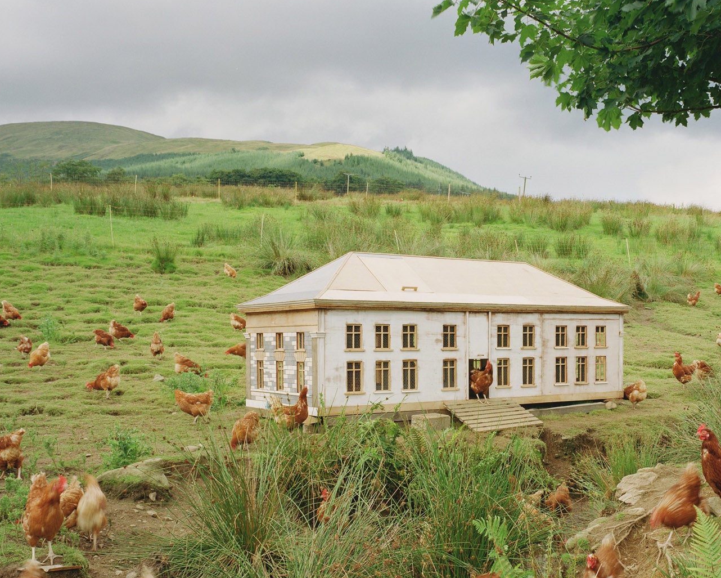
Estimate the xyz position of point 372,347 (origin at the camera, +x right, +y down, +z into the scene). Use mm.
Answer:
(184, 834, 9319)

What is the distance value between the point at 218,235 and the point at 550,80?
661 inches

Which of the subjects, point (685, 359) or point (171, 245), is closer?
point (685, 359)

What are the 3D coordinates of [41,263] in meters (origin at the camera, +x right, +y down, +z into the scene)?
(-8.17, -0.63, 18.10)

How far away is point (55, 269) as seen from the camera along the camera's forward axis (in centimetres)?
1771

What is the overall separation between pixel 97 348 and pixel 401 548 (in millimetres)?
9936

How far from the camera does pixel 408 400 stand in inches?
384

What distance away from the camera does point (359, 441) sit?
6.84 m

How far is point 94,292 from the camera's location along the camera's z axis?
1622 centimetres

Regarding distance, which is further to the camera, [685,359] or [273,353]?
[685,359]

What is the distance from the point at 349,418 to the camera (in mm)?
8568

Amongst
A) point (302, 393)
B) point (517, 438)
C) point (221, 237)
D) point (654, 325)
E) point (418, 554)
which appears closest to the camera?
point (418, 554)

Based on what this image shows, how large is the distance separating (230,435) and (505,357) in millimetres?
4598

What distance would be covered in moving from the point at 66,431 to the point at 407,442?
16.3 feet

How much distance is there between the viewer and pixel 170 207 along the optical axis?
24.3m

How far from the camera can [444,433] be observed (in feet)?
23.4

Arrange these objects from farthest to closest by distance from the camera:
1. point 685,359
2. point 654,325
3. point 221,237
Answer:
point 221,237 > point 654,325 > point 685,359

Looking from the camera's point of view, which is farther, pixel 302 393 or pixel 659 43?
pixel 302 393

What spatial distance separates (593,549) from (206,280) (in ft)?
45.2

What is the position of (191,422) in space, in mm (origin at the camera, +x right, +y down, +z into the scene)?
(-2454, 1983, 9951)

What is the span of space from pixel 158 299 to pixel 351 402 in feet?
27.3

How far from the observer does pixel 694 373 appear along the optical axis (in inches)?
465

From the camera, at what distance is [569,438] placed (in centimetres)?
959
